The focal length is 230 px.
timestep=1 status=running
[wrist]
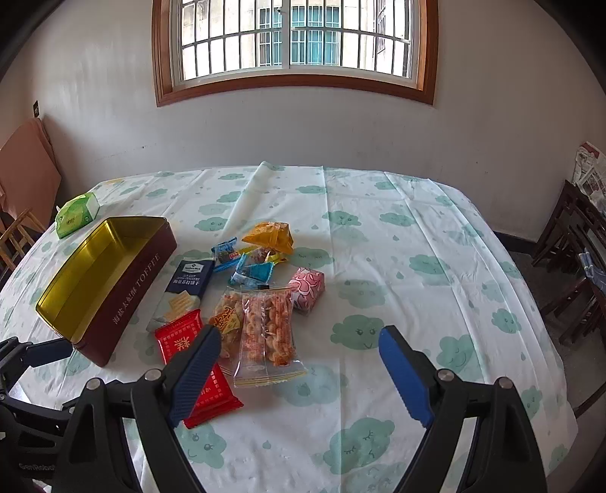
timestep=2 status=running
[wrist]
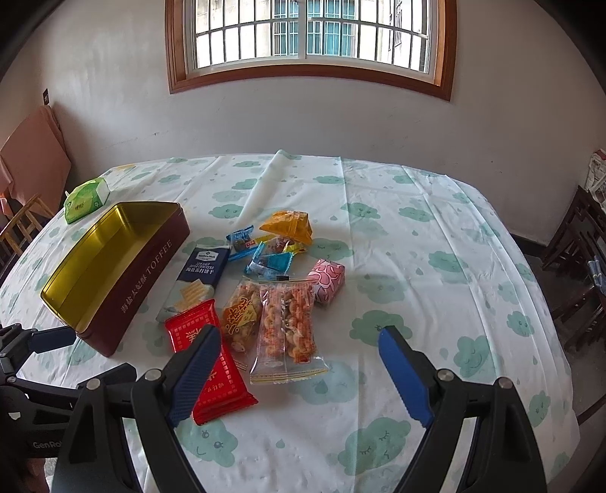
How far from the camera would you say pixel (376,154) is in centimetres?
108.7 centimeters
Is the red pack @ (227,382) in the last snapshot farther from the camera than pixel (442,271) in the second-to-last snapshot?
No
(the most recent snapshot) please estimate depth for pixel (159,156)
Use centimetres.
125.4 centimeters
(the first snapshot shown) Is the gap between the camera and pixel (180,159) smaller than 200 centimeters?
Yes
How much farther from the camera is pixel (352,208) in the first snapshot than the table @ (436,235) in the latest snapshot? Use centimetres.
8.7 centimeters
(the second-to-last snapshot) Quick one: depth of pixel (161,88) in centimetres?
89.5 centimeters
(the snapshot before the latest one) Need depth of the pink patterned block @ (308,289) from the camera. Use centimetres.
24.9 centimeters
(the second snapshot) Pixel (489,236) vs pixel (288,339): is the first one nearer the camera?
No
